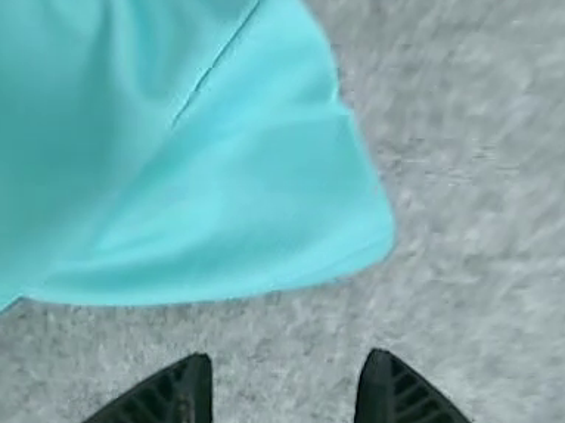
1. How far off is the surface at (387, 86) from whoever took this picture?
around 21.6 centimeters
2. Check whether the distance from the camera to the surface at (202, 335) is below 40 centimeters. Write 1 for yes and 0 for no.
1
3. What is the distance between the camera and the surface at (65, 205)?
around 19.8 centimeters
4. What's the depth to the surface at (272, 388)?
around 22.0 centimeters
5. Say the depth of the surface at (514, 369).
around 22.5 centimeters
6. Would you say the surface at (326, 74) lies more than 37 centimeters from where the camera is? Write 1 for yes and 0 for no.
0
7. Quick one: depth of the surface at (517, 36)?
around 21.6 centimeters
